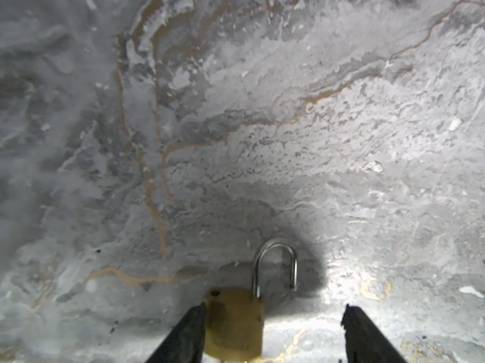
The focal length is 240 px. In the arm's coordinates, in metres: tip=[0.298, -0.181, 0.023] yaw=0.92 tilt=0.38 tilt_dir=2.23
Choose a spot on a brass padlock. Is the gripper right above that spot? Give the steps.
Brass padlock: pixel (233, 305)
Going straight down, the gripper lands at: (271, 304)
Offset right in the image ≈ -0.016 m
Offset up in the image ≈ 0.005 m
Image right, in the arm's axes = (cos(yaw), sin(yaw)) = (cos(0.92), sin(0.92)) = (0.606, 0.796)
Image up, in the arm's axes = (-sin(yaw), cos(yaw)) = (-0.796, 0.606)
Move = offset right × image right + offset up × image up = -0.016 × (0.606, 0.796) + 0.005 × (-0.796, 0.606) = (-0.014, -0.010) m
Goal = tip + move = (0.298, -0.181) + (-0.014, -0.010) = (0.284, -0.191) m
Length of the move = √((-0.014)² + (-0.010)²) = 0.017 m
Lined up (within 0.02 m)? 0.017 < 0.02, so yes
